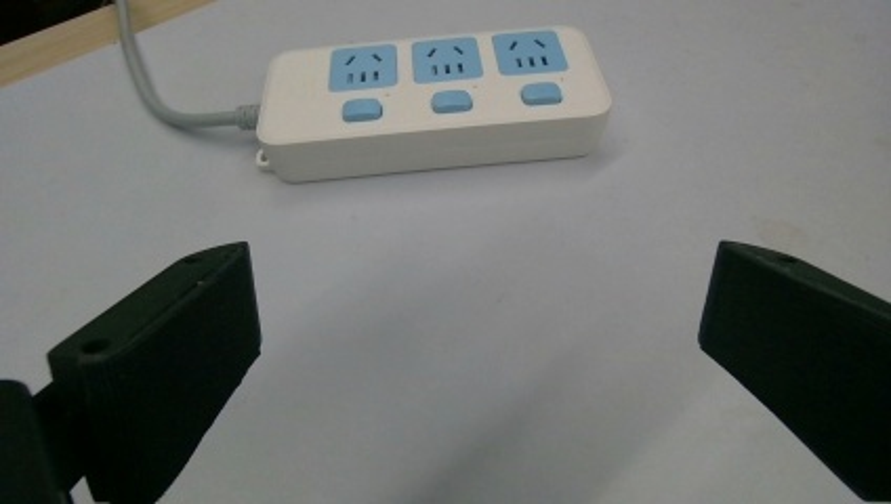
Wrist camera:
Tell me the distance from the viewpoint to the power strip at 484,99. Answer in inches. 8.5 inches, roughly.
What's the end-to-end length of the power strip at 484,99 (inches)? I'd say 6.6 inches.
